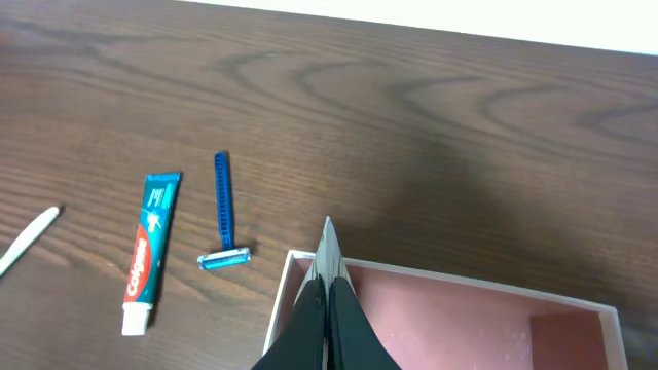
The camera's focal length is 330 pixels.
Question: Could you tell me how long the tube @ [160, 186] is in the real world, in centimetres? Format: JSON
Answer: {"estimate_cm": 14.5}

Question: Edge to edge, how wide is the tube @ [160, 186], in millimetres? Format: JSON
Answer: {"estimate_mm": 24}

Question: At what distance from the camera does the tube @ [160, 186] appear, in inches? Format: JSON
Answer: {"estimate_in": 12.6}

